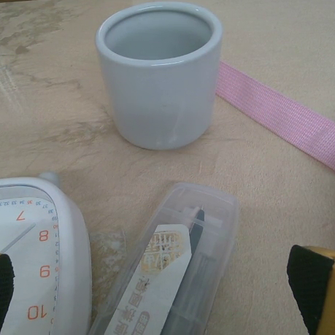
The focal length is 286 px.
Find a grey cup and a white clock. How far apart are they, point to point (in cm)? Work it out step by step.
Grey cup: pixel (158, 72), depth ≈ 15.1 cm
White clock: pixel (25, 273), depth ≈ 12.7 cm
Gap across the image ≈ 11.5 cm
Depth gap = 15.1 - 12.7 = 2.4 cm
Distance = √(gap across the image² + depth gap²) = √(11.5² + 2.4²) = 11.7 cm
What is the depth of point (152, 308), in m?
0.126
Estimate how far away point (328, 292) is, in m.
0.075
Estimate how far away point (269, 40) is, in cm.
28.2
